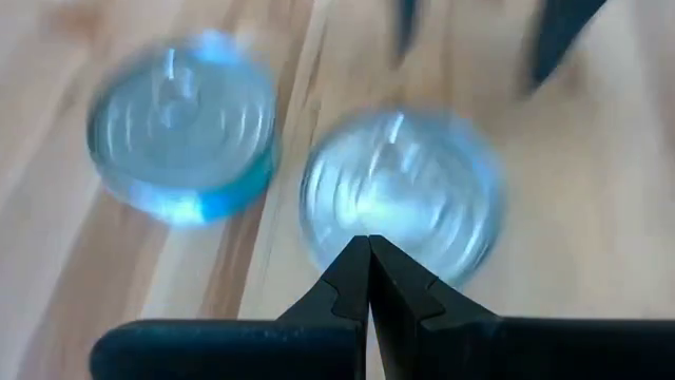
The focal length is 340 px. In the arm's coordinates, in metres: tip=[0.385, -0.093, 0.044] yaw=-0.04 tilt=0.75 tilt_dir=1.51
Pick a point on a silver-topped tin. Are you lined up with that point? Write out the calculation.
Silver-topped tin: pixel (184, 148)
Spot straight below the gripper: (359, 281)
Gap right in the image ≈ -0.079 m
Gap up in the image ≈ 0.052 m
Image right, in the arm's axes = (cos(yaw), sin(yaw)) = (cos(-0.04), sin(-0.04)) = (0.999, -0.040)
Image up, in the arm's axes = (-sin(yaw), cos(yaw)) = (0.040, 0.999)
Move = gap right * image right + gap up * image up = -0.079 * (0.999, -0.040) + 0.052 * (0.040, 0.999) = (-0.077, 0.055) m
Target = tip + move = (0.385, -0.093) + (-0.077, 0.055) = (0.308, -0.038) m
Length of the move = sqrt((-0.077)^2 + 0.055^2) = 0.095 m
Lined up (within 0.02 m)? 0.095 >= 0.02, so no
